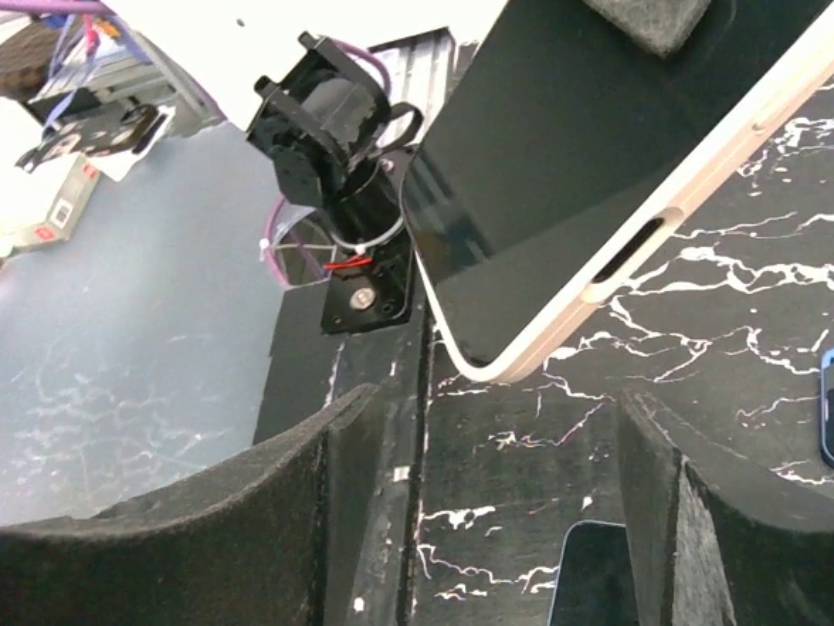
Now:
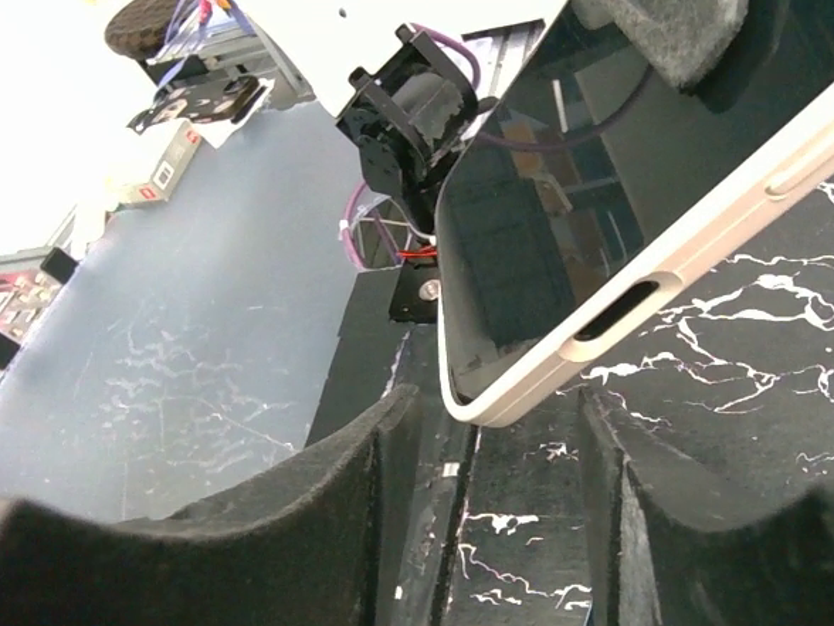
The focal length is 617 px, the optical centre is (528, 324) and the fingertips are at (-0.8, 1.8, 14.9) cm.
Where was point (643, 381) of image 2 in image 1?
[582, 361]
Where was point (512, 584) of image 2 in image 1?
[476, 576]
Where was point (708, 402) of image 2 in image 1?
[647, 373]
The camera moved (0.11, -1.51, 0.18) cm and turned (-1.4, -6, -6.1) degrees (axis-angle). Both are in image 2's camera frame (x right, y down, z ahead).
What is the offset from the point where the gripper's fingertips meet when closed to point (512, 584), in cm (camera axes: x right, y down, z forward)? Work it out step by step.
In image 1: (476, 576)
Lens distortion: small
With the camera's turn undone = (476, 576) rotated by (1.4, 6, 6.1) degrees = (516, 554)
Parallax in y = 554 − 584 = -30 px
Pixels from centre = 554 − 324 = 230 px
Depth = (focal length × move down − pixels from centre × move ahead) ÷ parallax = (617 × (-1.51) − 230 × 0.18) ÷ (-30) = (-931.67 − 41.4) ÷ (-30) = -973.07 ÷ (-30) = 32.4 cm
Right of the camera = (x − centre x) × depth ÷ focal length = (512 − 528) × 32.4 ÷ 617 = -0.8 cm
Down from the camera = (y − centre y) × depth ÷ focal length = (584 − 324) × 32.4 ÷ 617 = 13.7 cm
Offset = (right, down, depth) − fingertips = (-0.8, 13.7, 32.4) − (-0.8, 1.8, 14.9) = (0.0, 11.9, 17.5) cm
Would the fingertips close on that exact spot? no
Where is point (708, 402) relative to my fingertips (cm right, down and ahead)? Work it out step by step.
In image 1: (647, 373)
Lens distortion: small
With the camera's turn undone = (647, 373) rotated by (1.4, 6, 6.1) degrees = (710, 375)
Parallax in y = 375 − 402 = -27 px
Pixels from centre = 375 − 324 = 51 px
Depth = (focal length × move down − pixels from centre × move ahead) ÷ parallax = (617 × (-1.51) − 51 × 0.18) ÷ (-27) = (-931.67 − 9.18) ÷ (-27) = -940.85 ÷ (-27) = 34.8 cm
Right of the camera = (x − centre x) × depth ÷ focal length = (708 − 528) × 34.8 ÷ 617 = 10.2 cm
Down from the camera = (y − centre y) × depth ÷ focal length = (402 − 324) × 34.8 ÷ 617 = 4.4 cm
Offset = (right, down, depth) − fingertips = (10.2, 4.4, 34.8) − (-0.8, 1.8, 14.9) = (11.0, 2.6, 19.9) cm
Would the fingertips close on that exact spot? no
